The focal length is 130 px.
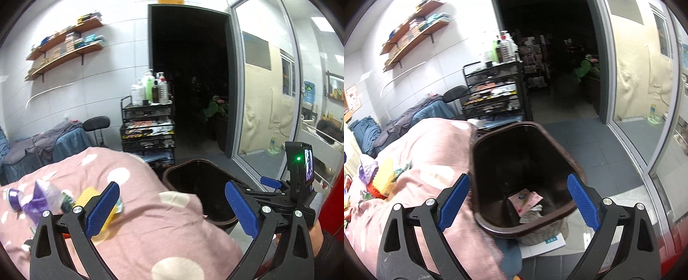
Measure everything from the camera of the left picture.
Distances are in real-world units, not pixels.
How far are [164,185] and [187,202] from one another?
0.489ft

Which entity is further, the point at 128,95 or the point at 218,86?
the point at 218,86

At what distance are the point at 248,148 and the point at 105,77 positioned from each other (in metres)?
1.976

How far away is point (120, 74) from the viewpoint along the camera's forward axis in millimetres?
1113

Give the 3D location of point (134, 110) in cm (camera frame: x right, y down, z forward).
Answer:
(-25.0, -22.5, 84.0)

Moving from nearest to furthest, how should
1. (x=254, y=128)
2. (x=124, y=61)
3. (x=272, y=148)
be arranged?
(x=124, y=61) → (x=254, y=128) → (x=272, y=148)

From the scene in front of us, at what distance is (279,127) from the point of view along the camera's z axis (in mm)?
1625

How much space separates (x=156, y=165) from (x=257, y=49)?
6.134ft

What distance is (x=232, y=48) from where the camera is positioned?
1136mm

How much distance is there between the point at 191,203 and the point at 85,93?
1456mm

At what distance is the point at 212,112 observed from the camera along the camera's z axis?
200.7 centimetres

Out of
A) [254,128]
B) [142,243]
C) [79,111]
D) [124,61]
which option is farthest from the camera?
[254,128]

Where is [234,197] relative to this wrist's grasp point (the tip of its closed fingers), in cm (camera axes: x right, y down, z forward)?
(5.0, 0.7, -4.0)

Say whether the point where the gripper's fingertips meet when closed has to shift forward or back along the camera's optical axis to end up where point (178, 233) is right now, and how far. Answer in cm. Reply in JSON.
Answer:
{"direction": "forward", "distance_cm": 5.1}

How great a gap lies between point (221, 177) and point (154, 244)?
1.189ft

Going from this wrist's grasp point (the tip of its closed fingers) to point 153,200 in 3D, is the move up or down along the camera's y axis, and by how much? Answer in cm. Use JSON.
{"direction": "down", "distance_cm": 7.3}

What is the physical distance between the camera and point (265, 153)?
5.377 ft

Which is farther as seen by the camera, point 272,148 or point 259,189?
point 272,148

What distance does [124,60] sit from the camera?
105.9 centimetres

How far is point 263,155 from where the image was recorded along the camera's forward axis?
63.29 inches

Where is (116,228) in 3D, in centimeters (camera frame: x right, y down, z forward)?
(-10.5, 16.0, 19.6)

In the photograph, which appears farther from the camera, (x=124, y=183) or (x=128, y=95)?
(x=128, y=95)

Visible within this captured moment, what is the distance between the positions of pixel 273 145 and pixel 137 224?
2.268 m

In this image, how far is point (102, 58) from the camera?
1.002 metres

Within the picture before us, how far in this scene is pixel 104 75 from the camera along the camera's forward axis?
1.080 metres

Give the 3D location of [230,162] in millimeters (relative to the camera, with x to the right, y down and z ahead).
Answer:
(763, 242, 1611)

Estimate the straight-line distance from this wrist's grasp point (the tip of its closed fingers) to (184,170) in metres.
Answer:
0.391
